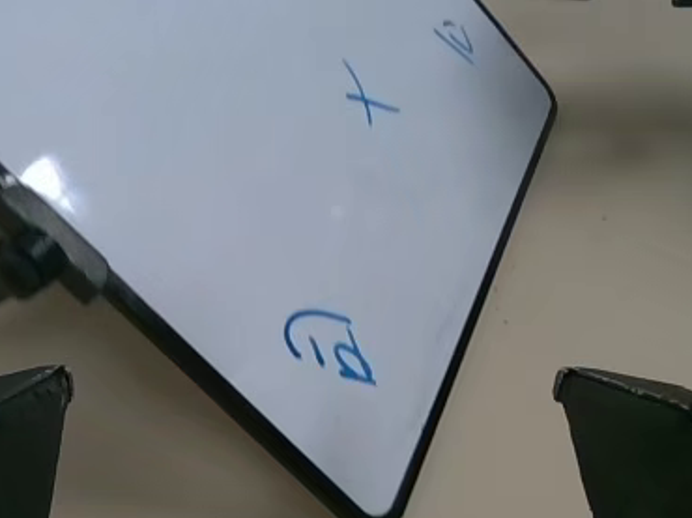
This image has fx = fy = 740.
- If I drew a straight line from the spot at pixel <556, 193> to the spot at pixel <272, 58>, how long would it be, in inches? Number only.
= 5.8
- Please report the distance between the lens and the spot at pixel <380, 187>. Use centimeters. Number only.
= 24.9
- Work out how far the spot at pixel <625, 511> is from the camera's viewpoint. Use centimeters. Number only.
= 8.6
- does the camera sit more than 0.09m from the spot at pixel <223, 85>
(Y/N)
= Y
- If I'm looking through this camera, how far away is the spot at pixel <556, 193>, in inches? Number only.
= 13.0
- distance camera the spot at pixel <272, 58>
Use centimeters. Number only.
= 24.1
